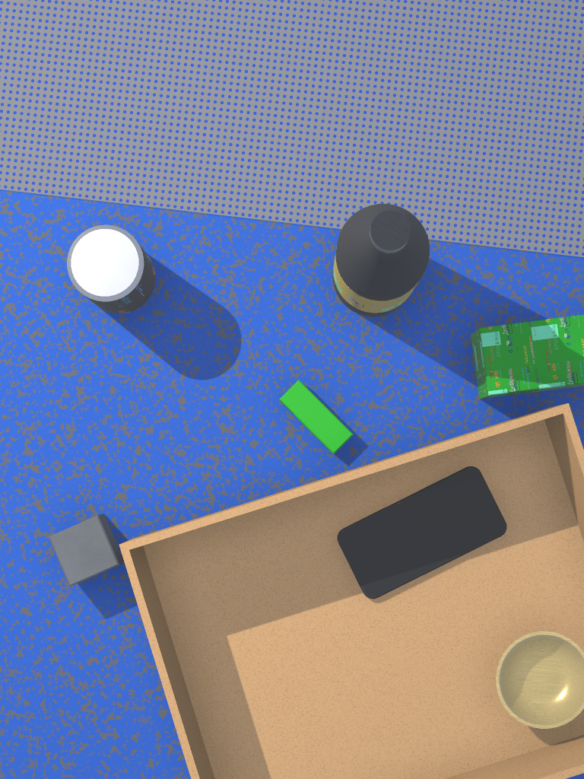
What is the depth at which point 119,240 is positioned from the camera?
1434mm

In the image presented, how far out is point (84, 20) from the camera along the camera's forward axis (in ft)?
8.247

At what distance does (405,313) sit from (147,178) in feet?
3.387

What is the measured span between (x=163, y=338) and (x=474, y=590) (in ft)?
1.206

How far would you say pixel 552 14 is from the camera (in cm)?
250.9

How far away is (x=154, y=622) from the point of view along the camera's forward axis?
1443 millimetres

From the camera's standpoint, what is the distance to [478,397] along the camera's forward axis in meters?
1.548

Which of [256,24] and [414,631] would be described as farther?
[256,24]

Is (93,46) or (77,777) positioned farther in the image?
(93,46)

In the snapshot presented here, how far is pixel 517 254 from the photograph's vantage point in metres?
1.553

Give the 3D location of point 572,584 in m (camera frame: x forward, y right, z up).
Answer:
(1.536, 0.257, -0.178)

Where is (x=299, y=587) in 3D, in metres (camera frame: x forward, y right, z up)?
(1.538, 0.007, -0.181)

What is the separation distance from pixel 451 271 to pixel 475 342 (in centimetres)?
7.8

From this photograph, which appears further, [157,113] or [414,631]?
[157,113]

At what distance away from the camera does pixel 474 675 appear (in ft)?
5.030

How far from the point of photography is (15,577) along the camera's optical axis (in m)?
1.543

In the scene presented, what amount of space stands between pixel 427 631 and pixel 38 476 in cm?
38.5
